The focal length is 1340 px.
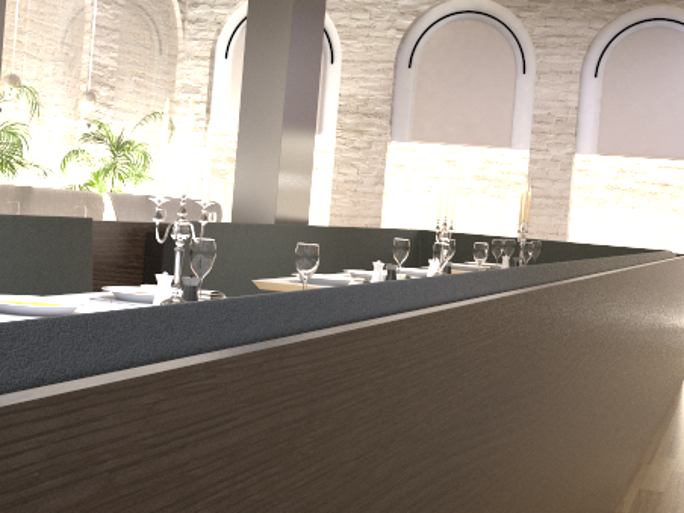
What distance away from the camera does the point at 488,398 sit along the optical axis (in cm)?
247

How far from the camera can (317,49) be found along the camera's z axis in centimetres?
948

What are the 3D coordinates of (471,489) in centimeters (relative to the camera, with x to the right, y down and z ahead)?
(23, 42, 239)

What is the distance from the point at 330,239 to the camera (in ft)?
28.5

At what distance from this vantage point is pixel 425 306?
244 cm

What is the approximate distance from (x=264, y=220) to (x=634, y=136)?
6737 millimetres

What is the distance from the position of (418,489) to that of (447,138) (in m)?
13.3

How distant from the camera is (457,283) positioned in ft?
9.32

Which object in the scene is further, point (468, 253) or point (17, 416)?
point (468, 253)

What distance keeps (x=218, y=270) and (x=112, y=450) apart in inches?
232

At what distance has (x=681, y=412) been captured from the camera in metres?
8.50

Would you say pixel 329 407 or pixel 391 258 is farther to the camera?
pixel 391 258

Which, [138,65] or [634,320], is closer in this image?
[634,320]

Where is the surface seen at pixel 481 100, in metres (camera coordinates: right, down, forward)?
(1.58, -1.75, 15.01)

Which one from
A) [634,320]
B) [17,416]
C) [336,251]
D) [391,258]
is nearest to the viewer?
[17,416]

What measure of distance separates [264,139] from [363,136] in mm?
6427

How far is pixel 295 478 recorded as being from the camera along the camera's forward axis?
1434 millimetres

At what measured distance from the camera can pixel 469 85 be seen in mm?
15051

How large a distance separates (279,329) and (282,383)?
0.35m

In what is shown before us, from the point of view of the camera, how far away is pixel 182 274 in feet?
21.2

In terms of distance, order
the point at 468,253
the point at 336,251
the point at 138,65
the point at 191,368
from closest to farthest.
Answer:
the point at 191,368 < the point at 336,251 < the point at 468,253 < the point at 138,65

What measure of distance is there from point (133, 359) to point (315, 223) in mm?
15799

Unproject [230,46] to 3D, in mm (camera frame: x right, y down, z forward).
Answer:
(-1318, -2500, 15955)
